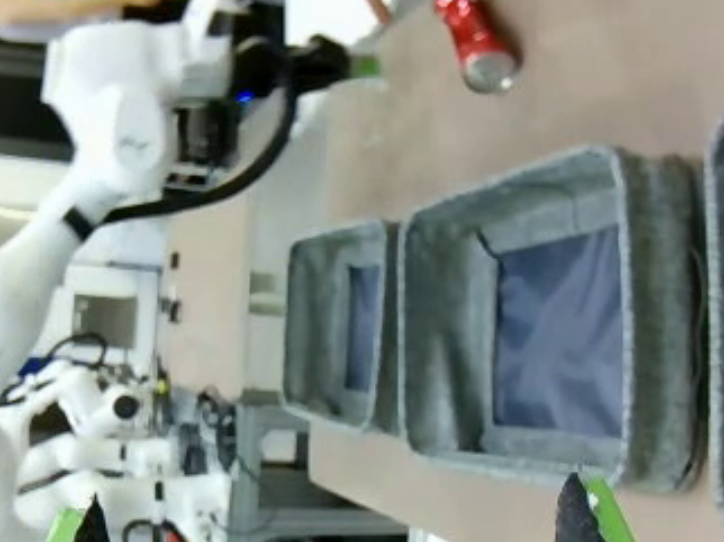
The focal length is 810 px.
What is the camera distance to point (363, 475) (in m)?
0.983

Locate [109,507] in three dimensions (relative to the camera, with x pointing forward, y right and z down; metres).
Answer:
(1.867, -0.606, 0.571)

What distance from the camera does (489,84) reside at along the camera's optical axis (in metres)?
0.769

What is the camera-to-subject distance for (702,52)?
0.531 m

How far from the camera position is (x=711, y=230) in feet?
1.338

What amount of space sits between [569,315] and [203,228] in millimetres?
1868

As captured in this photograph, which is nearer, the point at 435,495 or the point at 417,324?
the point at 417,324

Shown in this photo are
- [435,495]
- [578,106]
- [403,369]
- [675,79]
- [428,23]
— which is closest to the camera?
[675,79]

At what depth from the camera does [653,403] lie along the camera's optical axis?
1.566ft

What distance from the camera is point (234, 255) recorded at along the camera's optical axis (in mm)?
2079

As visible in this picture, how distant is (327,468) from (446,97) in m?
0.525

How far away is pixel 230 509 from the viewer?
1.914 metres

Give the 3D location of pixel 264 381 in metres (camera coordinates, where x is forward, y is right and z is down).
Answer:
(2.006, -0.239, 0.271)

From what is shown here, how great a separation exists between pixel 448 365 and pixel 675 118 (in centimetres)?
30.5

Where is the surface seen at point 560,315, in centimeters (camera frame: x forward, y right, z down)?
(65.2, 16.1, 3.5)

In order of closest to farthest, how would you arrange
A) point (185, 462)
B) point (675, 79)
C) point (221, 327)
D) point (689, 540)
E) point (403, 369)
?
point (689, 540), point (675, 79), point (403, 369), point (221, 327), point (185, 462)

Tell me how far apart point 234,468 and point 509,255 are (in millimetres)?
1381

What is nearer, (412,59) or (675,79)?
(675,79)

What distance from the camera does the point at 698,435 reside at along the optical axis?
500mm

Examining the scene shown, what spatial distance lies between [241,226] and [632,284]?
64.69 inches

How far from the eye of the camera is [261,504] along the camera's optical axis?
6.676 ft

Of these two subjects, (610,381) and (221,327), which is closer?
(610,381)

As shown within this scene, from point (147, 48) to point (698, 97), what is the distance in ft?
1.748
